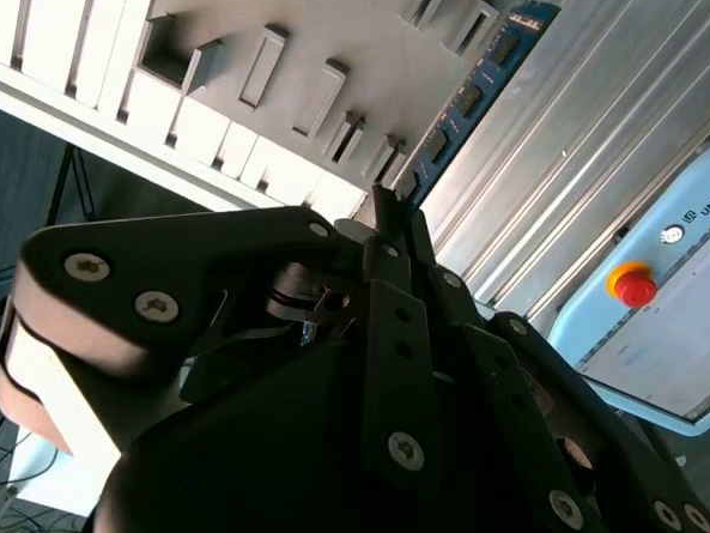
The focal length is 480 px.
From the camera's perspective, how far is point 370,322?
0.091 m

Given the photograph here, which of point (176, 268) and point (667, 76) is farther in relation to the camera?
point (667, 76)

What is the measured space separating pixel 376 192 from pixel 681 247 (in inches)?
13.05

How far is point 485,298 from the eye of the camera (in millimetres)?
451

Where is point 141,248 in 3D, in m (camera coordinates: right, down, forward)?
(-0.038, -0.003, 0.085)

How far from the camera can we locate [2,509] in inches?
79.91

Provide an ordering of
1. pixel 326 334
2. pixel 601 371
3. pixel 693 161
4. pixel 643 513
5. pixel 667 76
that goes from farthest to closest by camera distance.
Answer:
pixel 601 371, pixel 693 161, pixel 667 76, pixel 326 334, pixel 643 513

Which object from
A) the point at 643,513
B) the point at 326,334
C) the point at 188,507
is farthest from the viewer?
the point at 326,334

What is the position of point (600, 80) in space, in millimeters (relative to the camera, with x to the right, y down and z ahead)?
(180, -136, 340)

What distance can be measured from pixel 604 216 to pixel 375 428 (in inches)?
15.51

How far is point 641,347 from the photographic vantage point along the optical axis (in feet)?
1.419

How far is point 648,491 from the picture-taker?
0.284 feet

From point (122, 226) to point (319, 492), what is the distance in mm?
58

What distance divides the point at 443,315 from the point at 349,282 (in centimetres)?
2.4

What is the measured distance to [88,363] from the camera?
73 millimetres

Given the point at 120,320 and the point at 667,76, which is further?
the point at 667,76

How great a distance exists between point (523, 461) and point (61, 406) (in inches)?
2.90

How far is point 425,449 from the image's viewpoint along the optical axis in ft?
0.231

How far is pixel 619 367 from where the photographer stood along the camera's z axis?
1.461ft

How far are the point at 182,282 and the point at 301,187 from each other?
1.046ft

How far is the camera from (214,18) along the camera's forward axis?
12.61 inches

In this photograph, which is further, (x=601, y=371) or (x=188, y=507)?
(x=601, y=371)

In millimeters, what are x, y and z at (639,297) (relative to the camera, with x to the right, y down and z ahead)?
(228, 25, 376)
